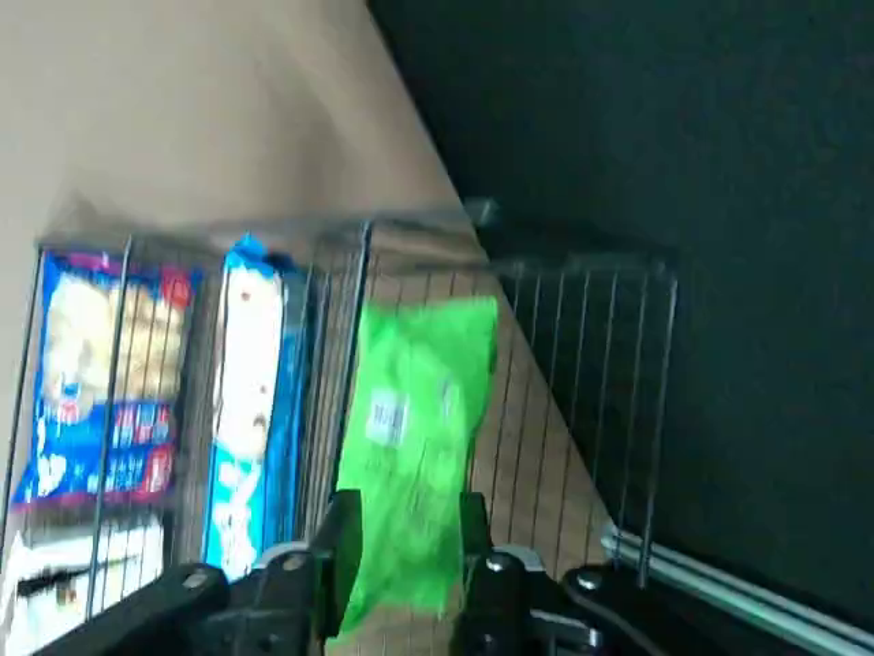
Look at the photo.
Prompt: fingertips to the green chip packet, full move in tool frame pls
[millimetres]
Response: 1 mm to the right; 1 mm up; 23 mm forward.

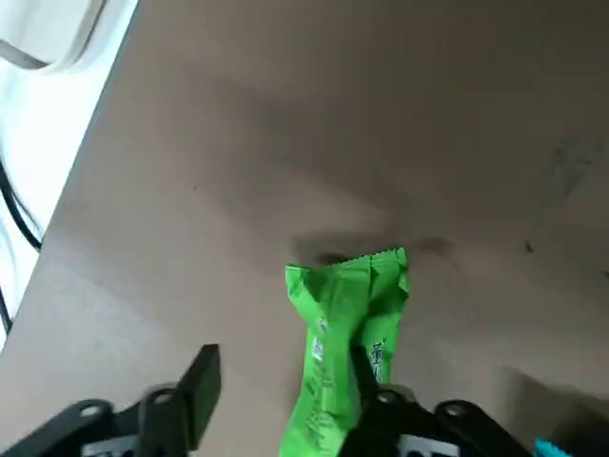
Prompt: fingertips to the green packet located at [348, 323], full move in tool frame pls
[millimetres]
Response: 27 mm to the right; 15 mm up; 2 mm forward.

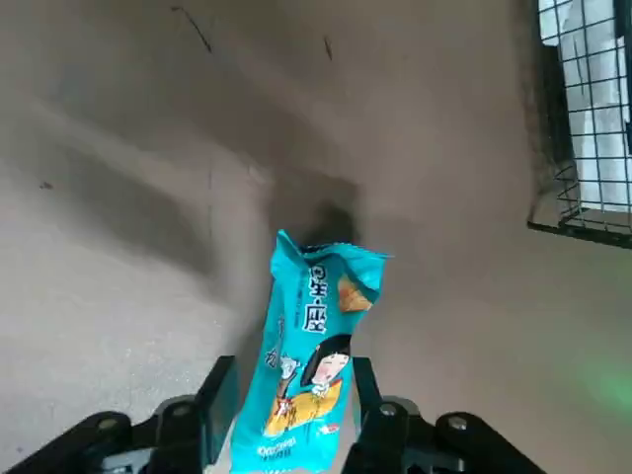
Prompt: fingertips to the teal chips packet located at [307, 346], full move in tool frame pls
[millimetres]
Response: 4 mm to the right; 9 mm up; 6 mm forward.

